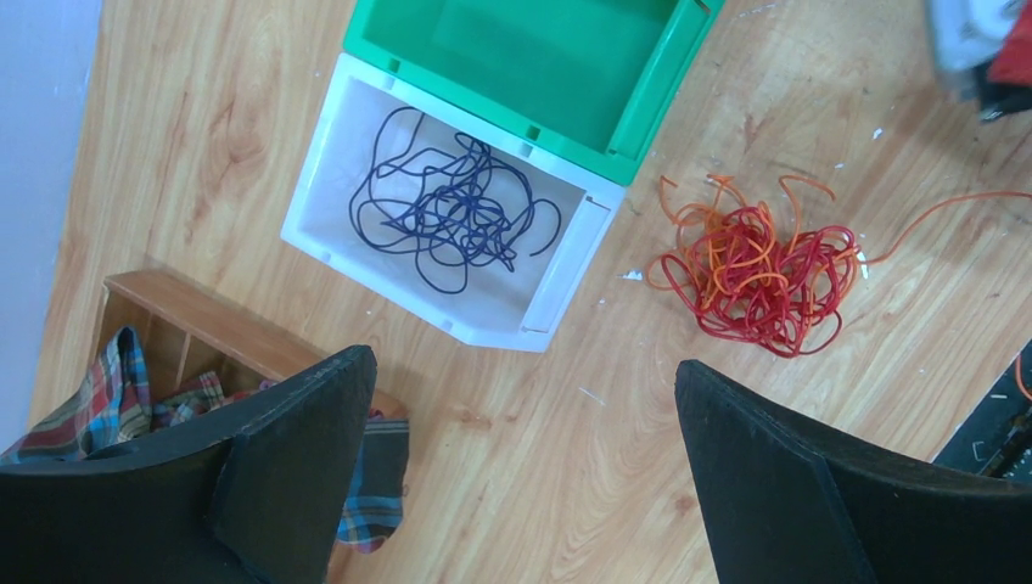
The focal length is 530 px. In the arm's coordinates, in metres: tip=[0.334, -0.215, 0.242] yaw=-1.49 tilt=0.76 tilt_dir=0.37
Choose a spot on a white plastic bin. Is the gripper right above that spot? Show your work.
White plastic bin: at (503, 315)
Where the gripper would land: (612, 276)
Offset right in the picture ≈ -0.066 m
Offset up in the picture ≈ -0.025 m
Picture right, in the arm's axes = (cos(yaw), sin(yaw)) = (cos(-1.49), sin(-1.49)) = (0.081, -0.997)
Picture up, in the arm's axes = (-sin(yaw), cos(yaw)) = (0.997, 0.081)
Move = offset right · picture right + offset up · picture up = -0.066 · (0.081, -0.997) + (-0.025) · (0.997, 0.081) = (-0.030, 0.064) m
Goal = tip + move = (0.334, -0.215) + (-0.030, 0.064) = (0.304, -0.151) m
Length of the move = √((-0.030)² + 0.064²) = 0.071 m
Lined up (within 0.02 m)? 0.071 ≥ 0.02, so no
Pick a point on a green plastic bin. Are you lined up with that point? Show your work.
Green plastic bin: at (564, 67)
Where the gripper would land: (612, 276)
Offset right in the picture ≈ -0.035 m
Offset up in the picture ≈ 0.138 m
Picture right, in the arm's axes = (cos(yaw), sin(yaw)) = (cos(-1.49), sin(-1.49)) = (0.081, -0.997)
Picture up, in the arm's axes = (-sin(yaw), cos(yaw)) = (0.997, 0.081)
Move = offset right · picture right + offset up · picture up = -0.035 · (0.081, -0.997) + 0.138 · (0.997, 0.081) = (0.135, 0.046) m
Goal = tip + move = (0.334, -0.215) + (0.135, 0.046) = (0.469, -0.169) m
Length of the move = √(0.135² + 0.046²) = 0.143 m
Lined up (within 0.02 m)? 0.143 ≥ 0.02, so no
